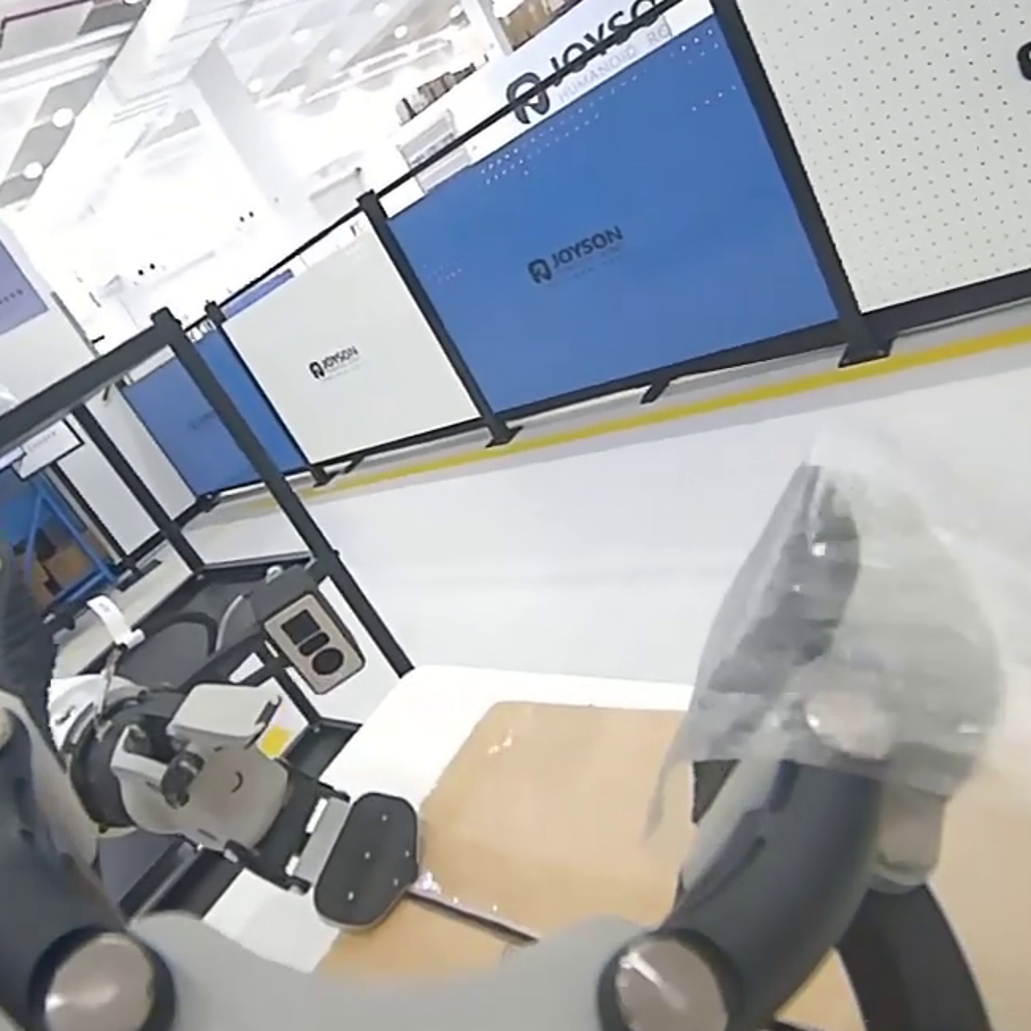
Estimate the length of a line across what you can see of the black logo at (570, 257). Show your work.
Real size ≈ 32.1 cm
Opposite edges: (529, 275), (622, 236)
Size in the image = √((622 - 529)² + (275 - 236)²) = 101 px
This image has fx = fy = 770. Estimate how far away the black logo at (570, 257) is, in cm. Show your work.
Distance from the camera = focal length · real size / size in the image = 770 · 32.1 / 101 = 244.7 cm
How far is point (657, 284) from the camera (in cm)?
224.1
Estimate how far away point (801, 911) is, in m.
0.06
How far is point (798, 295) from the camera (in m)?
2.04
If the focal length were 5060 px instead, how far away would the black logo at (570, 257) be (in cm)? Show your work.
Distance from the camera = focal length · real size / size in the image = 5060 · 32.1 / 101 = 1608.2 cm
